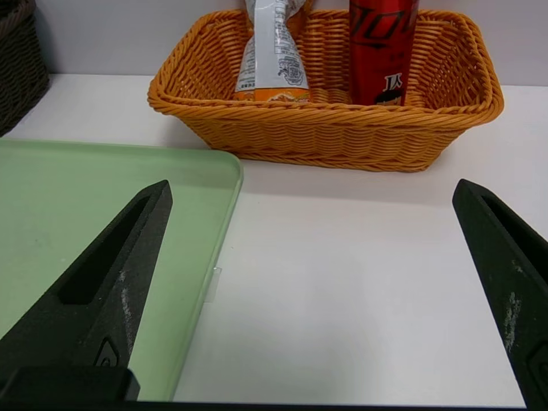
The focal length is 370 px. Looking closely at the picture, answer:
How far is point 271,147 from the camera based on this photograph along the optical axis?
0.36 meters

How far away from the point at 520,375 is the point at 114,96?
52.0 centimetres

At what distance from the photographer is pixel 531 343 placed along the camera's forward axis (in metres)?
0.08

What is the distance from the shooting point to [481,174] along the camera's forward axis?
352 millimetres

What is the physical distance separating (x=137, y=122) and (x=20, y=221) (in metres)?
0.17

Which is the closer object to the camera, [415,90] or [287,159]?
[287,159]

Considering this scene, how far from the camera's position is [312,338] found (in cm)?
25.6

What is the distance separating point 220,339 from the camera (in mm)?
260

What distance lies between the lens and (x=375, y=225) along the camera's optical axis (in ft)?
1.05

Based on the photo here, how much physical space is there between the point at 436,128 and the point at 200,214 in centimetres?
20.9

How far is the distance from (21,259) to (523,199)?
44.1cm

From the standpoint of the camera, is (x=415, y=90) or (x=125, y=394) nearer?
(x=125, y=394)

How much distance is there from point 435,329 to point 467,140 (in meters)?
0.22

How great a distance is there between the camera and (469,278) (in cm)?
28.0

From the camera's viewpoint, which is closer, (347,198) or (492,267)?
(492,267)

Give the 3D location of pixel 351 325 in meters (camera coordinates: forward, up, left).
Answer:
(0.261, -0.085, -0.055)

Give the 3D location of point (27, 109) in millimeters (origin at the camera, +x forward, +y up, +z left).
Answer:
(480, 123, 317)

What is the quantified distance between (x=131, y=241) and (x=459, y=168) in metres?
0.35

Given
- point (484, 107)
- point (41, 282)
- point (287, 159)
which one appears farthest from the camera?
point (287, 159)

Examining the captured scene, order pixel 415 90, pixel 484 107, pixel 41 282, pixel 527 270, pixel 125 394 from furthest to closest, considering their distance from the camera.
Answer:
1. pixel 415 90
2. pixel 41 282
3. pixel 484 107
4. pixel 527 270
5. pixel 125 394

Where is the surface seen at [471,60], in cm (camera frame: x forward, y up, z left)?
(32.8, 12.9, -17.6)

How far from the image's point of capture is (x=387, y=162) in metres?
0.34

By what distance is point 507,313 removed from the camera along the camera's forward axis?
0.09 meters
